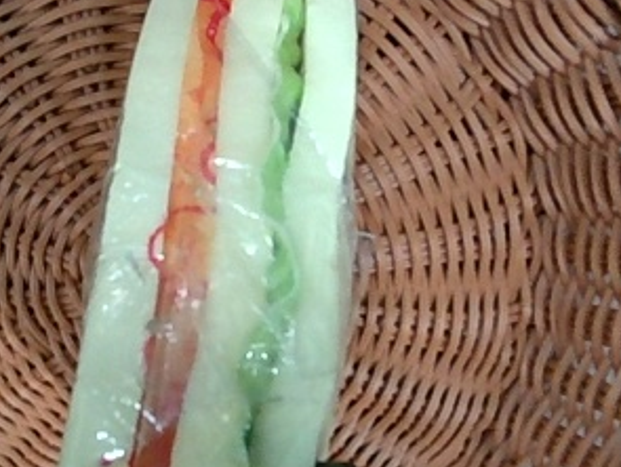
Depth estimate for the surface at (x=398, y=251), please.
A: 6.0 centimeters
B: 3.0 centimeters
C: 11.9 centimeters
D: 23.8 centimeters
D
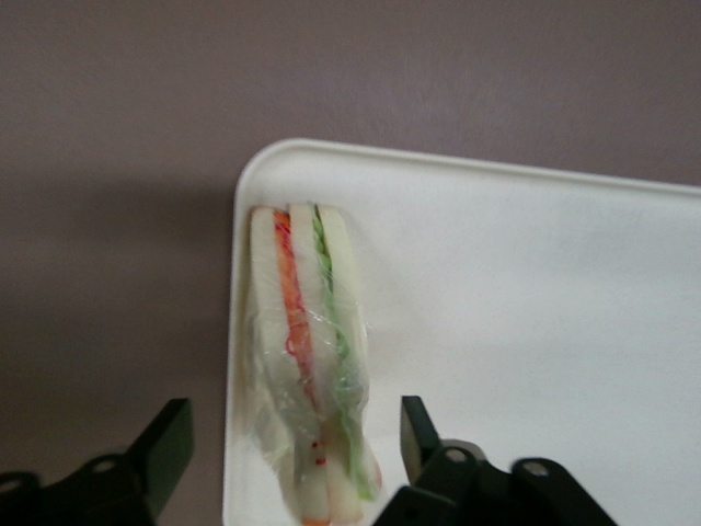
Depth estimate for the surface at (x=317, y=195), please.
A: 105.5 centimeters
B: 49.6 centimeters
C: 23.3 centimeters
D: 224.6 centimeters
C
